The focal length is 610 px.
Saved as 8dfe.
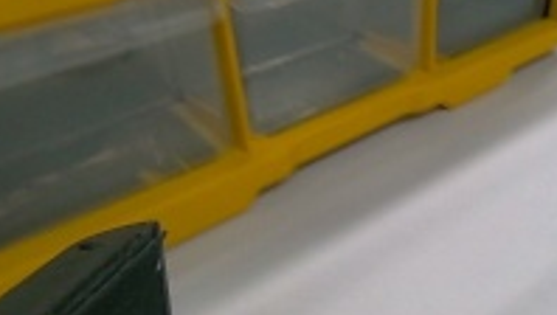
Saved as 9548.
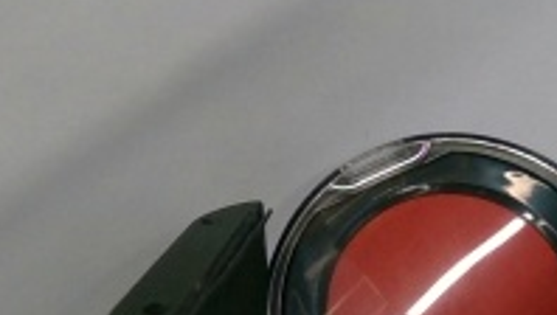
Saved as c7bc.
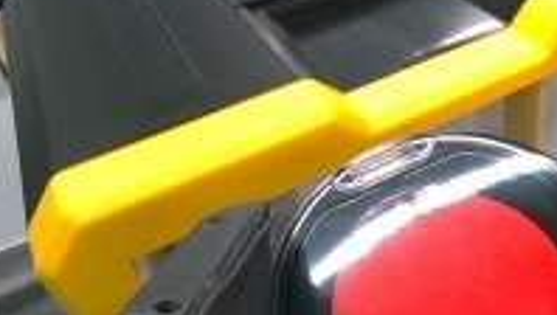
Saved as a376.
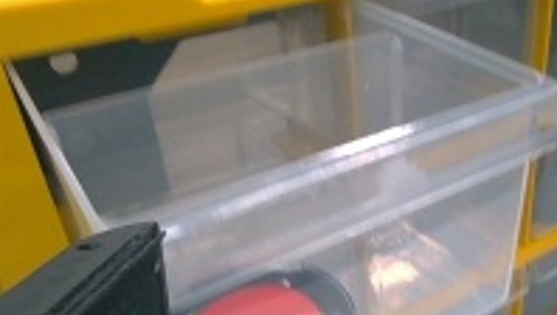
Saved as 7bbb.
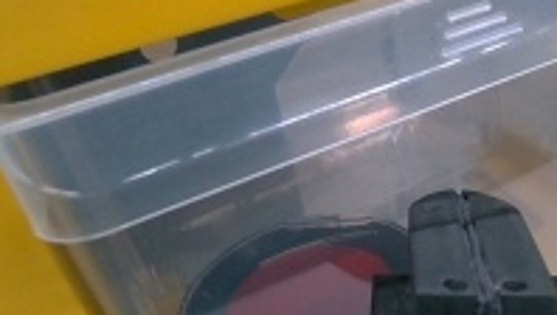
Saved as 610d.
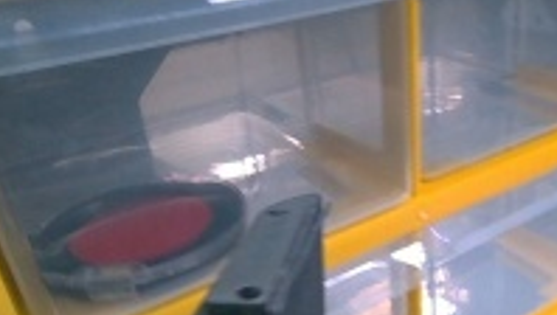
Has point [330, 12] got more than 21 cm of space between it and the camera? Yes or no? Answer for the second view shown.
No
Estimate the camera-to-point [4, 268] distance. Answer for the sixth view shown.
Approximately 14.4 cm
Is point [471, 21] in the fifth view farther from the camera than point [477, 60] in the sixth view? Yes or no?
No
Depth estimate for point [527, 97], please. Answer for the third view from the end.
Approximately 14.6 cm
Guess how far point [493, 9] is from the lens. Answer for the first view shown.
Approximately 36.6 cm
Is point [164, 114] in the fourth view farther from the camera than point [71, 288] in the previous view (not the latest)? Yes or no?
Yes
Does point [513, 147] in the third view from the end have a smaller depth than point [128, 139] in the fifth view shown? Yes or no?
No
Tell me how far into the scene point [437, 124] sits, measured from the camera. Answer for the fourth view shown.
Approximately 13.5 cm
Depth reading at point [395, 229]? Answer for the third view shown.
Approximately 8.4 cm
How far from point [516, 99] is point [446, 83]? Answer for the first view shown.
Approximately 5.3 cm
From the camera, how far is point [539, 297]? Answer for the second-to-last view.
Approximately 7.6 cm
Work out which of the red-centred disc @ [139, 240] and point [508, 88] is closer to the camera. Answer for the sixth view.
The red-centred disc @ [139, 240]
